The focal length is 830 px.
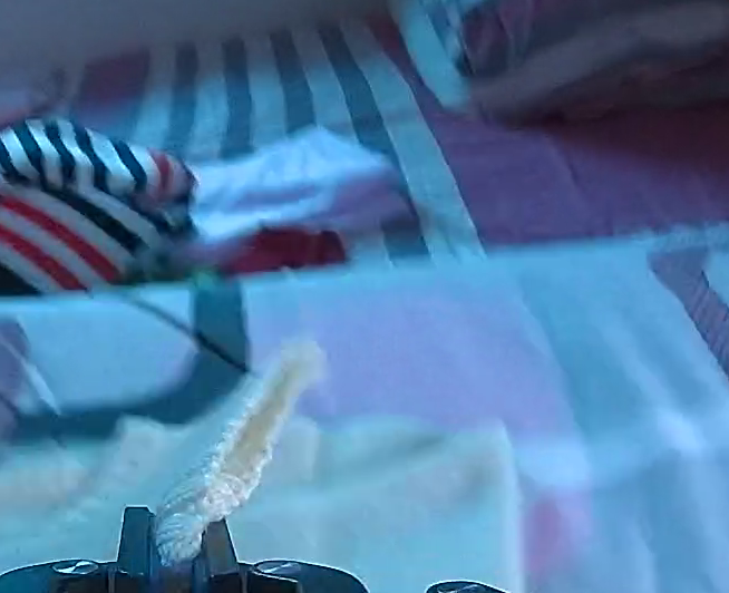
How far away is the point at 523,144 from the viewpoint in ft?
3.86

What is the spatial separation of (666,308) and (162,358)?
0.771 feet

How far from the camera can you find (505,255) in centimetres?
42.3

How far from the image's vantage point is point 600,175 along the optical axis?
108.4 cm

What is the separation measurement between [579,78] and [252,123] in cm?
52.8

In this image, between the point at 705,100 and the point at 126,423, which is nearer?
the point at 126,423

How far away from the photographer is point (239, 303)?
39.5 cm

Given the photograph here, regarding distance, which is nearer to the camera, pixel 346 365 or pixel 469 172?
pixel 346 365

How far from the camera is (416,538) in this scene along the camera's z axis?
265 mm

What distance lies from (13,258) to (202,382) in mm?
522

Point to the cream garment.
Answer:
(242, 451)

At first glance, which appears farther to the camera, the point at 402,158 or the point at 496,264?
the point at 402,158

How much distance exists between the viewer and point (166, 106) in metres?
1.44

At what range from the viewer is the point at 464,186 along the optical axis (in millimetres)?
1087

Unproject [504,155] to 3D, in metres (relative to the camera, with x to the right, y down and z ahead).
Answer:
(0.201, -0.196, 1.152)

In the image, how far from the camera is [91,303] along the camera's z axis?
1.325ft

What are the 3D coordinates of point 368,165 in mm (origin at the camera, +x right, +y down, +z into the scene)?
(8, -164, 1046)

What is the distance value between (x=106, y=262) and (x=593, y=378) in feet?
1.92
